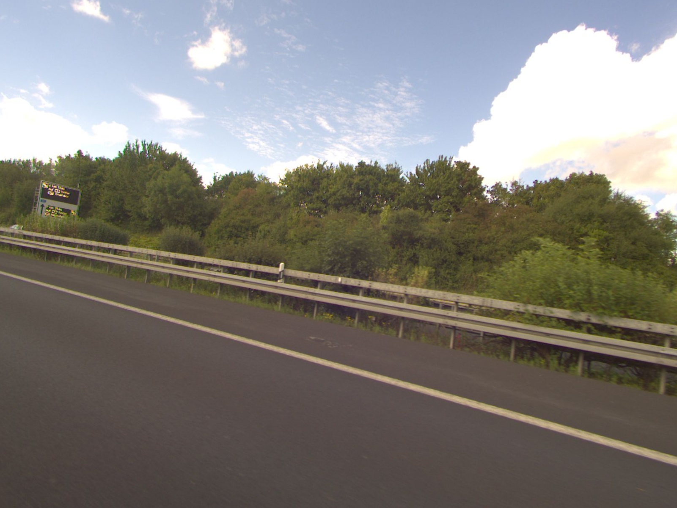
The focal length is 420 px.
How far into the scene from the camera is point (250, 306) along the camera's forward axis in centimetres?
1174

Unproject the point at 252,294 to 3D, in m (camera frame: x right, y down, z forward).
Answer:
(-2.71, 1.25, 13.33)

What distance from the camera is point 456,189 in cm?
3761

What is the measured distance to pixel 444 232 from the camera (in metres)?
33.5

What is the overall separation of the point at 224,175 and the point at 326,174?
23868 millimetres

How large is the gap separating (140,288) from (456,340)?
9592mm

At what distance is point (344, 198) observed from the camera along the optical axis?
43750 mm

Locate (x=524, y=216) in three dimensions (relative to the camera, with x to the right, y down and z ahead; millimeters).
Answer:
(14603, -2820, 32397)

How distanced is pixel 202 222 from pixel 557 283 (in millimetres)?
44029

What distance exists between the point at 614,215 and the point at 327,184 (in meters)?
28.4

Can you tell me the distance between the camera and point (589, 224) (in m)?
30.7

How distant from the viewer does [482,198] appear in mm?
38911

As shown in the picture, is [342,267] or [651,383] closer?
[651,383]

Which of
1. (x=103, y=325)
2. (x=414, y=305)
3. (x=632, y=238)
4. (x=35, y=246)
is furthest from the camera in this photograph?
(x=632, y=238)

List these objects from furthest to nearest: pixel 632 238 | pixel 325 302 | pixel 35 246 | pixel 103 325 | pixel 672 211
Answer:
1. pixel 672 211
2. pixel 632 238
3. pixel 35 246
4. pixel 325 302
5. pixel 103 325

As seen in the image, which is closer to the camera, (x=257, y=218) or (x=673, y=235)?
(x=673, y=235)

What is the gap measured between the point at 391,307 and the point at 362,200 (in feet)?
108

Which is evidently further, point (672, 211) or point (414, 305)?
point (672, 211)

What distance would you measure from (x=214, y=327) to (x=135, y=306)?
2.53 meters

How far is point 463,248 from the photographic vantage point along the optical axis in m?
32.3

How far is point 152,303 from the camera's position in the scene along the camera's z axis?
1019 cm

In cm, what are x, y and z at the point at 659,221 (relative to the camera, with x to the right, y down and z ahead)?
(2837, -280, 3594)

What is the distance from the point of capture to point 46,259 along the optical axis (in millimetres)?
20962
